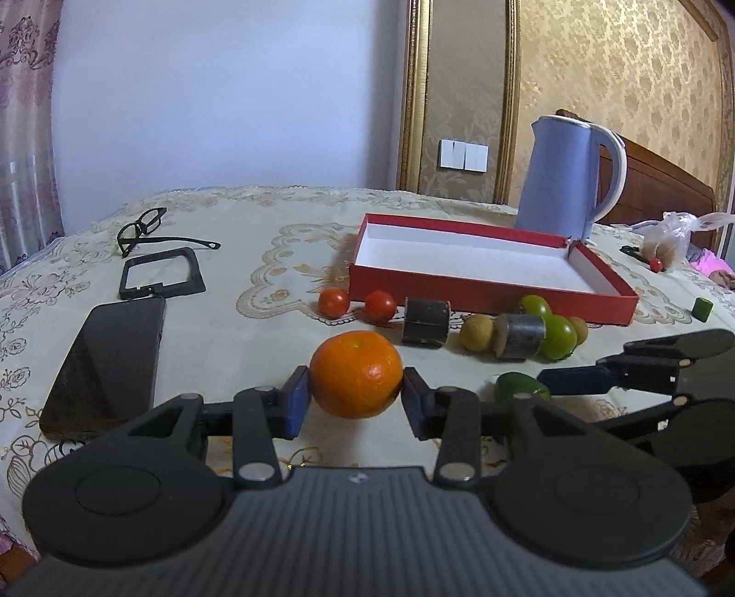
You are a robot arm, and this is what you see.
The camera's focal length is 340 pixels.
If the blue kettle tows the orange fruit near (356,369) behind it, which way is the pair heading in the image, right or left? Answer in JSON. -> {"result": "right"}
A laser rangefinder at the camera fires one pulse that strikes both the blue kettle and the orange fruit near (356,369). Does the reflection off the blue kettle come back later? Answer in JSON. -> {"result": "yes"}
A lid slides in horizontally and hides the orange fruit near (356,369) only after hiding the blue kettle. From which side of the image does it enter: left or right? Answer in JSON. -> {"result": "right"}
